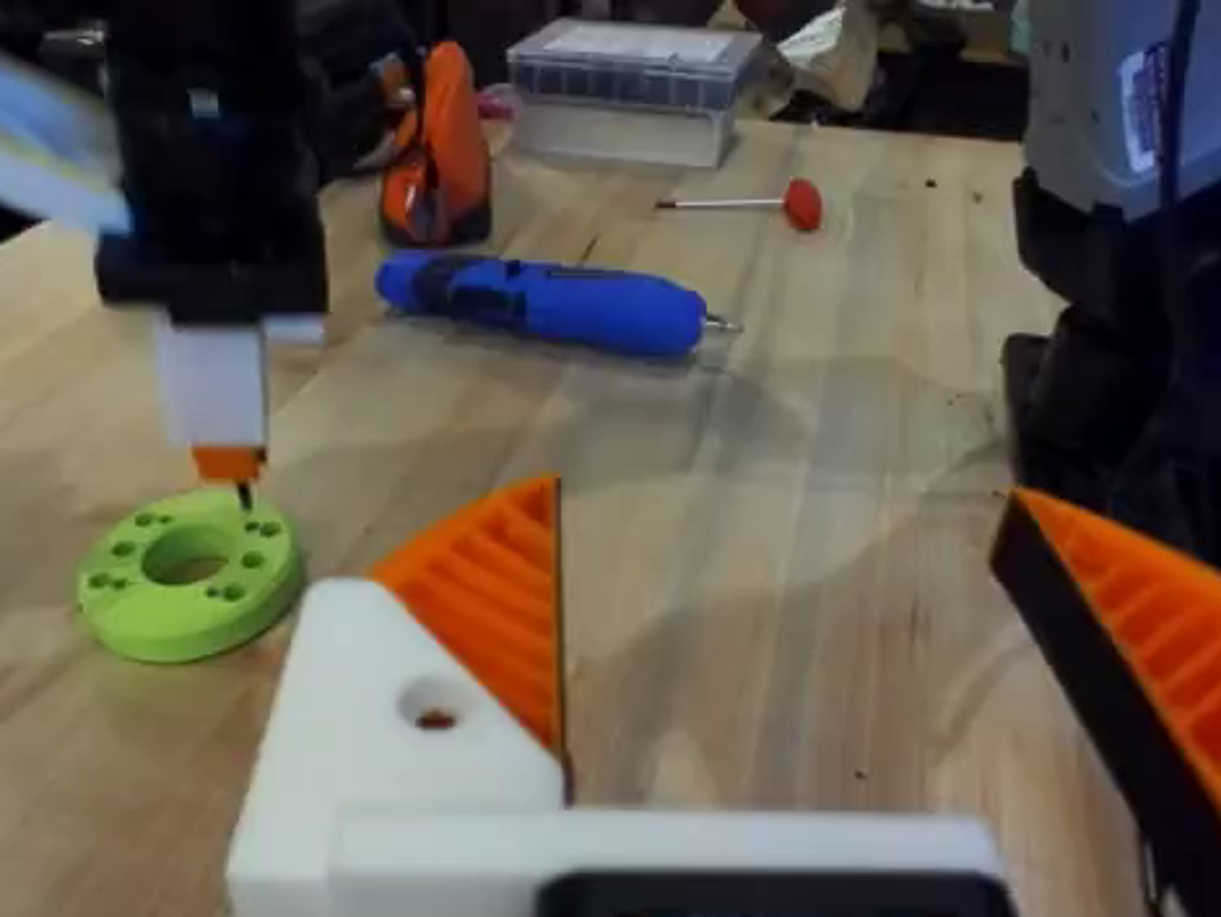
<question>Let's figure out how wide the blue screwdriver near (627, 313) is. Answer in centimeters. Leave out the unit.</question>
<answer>4.4</answer>
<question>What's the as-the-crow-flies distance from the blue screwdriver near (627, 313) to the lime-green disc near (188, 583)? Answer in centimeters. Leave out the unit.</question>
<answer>27.5</answer>
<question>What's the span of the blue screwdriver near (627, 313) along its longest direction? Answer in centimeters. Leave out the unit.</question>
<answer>22.5</answer>
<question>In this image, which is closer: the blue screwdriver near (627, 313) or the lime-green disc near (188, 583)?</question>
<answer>lime-green disc</answer>
